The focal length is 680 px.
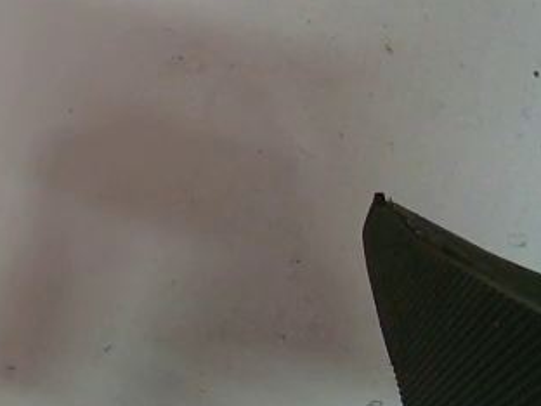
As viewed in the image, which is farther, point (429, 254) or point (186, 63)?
point (186, 63)

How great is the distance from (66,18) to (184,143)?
0.058 m

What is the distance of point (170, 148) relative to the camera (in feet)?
0.649

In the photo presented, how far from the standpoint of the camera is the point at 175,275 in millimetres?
189

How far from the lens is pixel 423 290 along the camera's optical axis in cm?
12.4

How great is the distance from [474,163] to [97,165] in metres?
0.107

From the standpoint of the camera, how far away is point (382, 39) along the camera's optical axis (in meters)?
0.211

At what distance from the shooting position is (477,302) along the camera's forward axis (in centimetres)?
10.6

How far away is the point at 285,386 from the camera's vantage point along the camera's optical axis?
18.3 centimetres

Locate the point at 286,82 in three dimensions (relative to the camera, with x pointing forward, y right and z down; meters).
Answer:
(0.205, 0.005, -0.036)

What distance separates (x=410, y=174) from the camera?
0.200m

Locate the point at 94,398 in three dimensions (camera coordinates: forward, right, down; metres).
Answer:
(0.179, -0.046, 0.051)

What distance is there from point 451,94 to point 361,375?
8.4 centimetres

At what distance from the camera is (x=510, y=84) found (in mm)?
209

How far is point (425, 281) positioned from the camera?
0.404ft

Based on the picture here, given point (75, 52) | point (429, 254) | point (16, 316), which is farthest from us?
point (75, 52)

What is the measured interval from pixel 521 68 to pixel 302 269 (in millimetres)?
89

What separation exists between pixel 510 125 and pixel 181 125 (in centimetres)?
9.4

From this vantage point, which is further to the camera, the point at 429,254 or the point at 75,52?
the point at 75,52

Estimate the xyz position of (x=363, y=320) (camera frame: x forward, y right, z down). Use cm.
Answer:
(18.9, 2.3, 3.0)

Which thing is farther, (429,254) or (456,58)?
(456,58)

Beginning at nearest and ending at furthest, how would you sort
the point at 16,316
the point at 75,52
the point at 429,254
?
1. the point at 429,254
2. the point at 16,316
3. the point at 75,52

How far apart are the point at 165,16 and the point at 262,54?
33 millimetres
